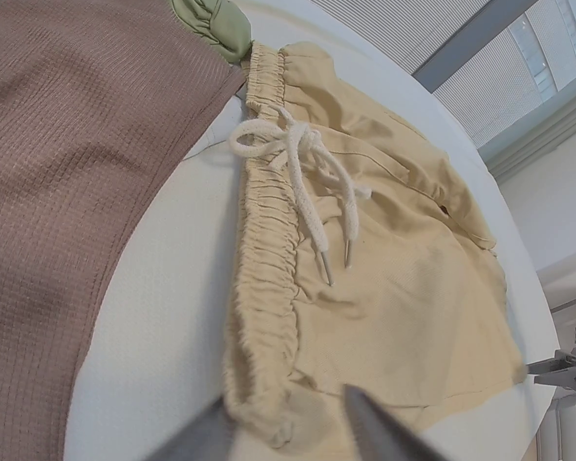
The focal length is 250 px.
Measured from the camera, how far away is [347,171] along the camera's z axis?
18.7cm

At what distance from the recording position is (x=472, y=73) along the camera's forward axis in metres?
1.121

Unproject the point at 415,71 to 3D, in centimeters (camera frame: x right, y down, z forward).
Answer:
(72.0, -92.5, 124.7)

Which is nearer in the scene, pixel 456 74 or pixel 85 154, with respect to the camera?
pixel 85 154

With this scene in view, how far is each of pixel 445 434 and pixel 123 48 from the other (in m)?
0.375

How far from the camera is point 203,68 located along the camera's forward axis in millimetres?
149

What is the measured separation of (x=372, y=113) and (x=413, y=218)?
110mm

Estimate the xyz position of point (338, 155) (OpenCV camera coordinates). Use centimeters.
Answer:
(3.8, -5.7, 18.8)

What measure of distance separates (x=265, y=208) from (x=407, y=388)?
0.165 metres

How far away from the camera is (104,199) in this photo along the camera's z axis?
9.3cm

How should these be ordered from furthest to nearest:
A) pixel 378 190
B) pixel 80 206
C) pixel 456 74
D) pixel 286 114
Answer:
pixel 456 74
pixel 378 190
pixel 286 114
pixel 80 206

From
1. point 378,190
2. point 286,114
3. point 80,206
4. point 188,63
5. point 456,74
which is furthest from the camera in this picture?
point 456,74

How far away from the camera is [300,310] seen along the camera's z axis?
0.429 feet

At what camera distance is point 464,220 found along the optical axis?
0.302 meters

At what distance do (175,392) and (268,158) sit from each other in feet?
0.473

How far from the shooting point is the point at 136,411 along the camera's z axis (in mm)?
74

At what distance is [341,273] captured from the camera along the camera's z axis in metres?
0.169

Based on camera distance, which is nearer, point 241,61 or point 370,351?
point 370,351

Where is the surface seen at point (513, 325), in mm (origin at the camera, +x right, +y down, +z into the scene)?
(403, 158, 336)

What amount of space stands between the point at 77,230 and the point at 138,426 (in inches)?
3.13

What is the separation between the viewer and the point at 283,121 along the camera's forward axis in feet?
0.571

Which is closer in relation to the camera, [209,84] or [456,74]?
[209,84]

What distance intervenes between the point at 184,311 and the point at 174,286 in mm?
13
